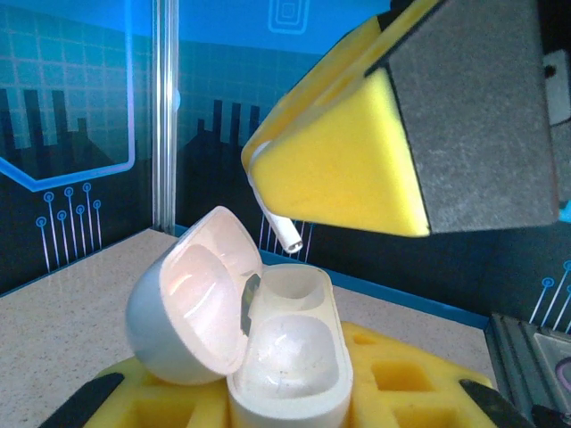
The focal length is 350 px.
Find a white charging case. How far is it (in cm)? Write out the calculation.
Location: (211, 316)
Endpoints: (151, 266), (350, 395)
Apparent size = √((350 - 151)² + (395 - 266)²) = 237 px
Real size ≈ 3.6 cm
Depth = focal length · real size / apparent size = 350 · 3.6 / 237 = 5.3 cm
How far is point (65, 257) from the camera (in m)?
0.634
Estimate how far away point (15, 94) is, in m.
0.496
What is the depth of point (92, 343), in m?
0.453
